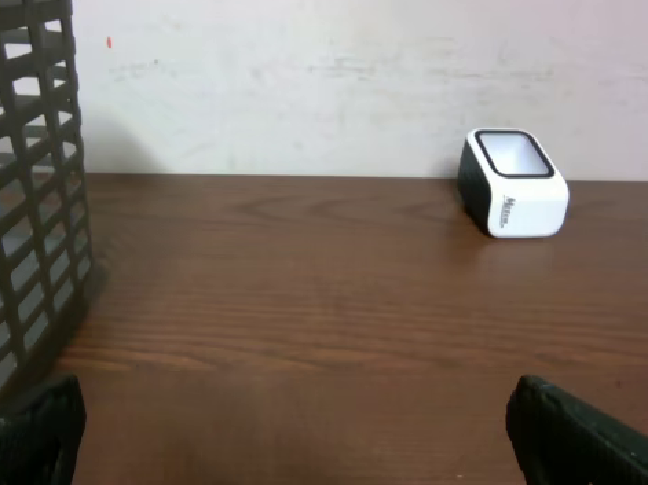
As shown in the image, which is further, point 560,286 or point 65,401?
point 560,286

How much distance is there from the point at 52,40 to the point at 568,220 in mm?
548

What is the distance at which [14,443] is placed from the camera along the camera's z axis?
0.236 ft

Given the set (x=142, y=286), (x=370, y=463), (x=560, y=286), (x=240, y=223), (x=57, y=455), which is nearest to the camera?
(x=57, y=455)

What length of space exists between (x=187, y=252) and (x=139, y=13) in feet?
0.906

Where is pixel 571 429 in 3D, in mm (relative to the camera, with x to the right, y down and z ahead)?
(42, 32, 78)

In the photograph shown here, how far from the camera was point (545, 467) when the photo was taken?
0.285ft

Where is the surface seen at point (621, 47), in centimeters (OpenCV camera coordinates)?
(36.2, -23.9, 56.6)

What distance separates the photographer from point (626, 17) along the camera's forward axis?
0.549 metres

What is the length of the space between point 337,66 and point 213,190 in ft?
0.712

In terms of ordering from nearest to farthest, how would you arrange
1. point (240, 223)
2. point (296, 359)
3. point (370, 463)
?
point (370, 463) < point (296, 359) < point (240, 223)

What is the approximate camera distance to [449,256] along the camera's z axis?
46.6 centimetres

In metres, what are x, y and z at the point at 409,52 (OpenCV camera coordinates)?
(0.100, -0.226, 0.537)

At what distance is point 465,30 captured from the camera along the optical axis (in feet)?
1.747

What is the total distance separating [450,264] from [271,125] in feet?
0.919

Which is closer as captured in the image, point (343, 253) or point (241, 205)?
point (343, 253)

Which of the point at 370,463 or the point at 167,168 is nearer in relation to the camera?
the point at 370,463

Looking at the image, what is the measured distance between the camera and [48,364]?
0.302 meters

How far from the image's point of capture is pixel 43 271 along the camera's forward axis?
269 millimetres

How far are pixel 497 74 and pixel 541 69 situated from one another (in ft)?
0.181

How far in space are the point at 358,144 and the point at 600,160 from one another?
0.346 meters

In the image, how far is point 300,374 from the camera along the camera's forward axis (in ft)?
1.051

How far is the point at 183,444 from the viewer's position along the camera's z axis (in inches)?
10.52
